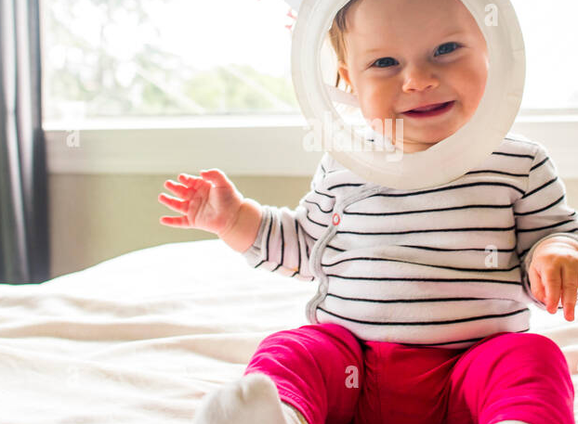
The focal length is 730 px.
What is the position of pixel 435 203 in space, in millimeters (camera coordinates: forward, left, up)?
(826, -169, 10)

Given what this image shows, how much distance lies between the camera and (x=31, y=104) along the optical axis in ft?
7.79

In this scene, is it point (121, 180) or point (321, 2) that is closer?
point (321, 2)

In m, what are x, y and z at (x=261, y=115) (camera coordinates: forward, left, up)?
(2.36, 0.09, 0.31)

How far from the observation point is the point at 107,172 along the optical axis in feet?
7.82

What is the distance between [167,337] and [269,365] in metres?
0.37

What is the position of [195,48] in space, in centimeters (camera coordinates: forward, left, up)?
(248, 31, 56)

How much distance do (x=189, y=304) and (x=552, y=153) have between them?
1.03 m

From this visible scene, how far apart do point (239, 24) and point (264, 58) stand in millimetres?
157

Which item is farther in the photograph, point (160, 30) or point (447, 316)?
point (160, 30)

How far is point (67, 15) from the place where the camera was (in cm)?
262

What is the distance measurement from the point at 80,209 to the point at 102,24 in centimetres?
66

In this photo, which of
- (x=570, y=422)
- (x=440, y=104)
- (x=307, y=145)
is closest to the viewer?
(x=570, y=422)

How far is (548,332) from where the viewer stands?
1.03 m

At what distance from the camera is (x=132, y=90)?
258 centimetres

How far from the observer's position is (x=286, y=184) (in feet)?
6.94

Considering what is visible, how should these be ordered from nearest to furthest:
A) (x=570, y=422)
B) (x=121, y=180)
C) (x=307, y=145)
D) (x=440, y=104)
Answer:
(x=570, y=422)
(x=440, y=104)
(x=307, y=145)
(x=121, y=180)

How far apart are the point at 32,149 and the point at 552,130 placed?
5.25ft

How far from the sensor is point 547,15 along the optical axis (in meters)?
2.00

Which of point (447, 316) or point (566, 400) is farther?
point (447, 316)

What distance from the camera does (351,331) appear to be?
83 centimetres

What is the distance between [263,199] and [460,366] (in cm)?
144

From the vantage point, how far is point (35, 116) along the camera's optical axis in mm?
2420
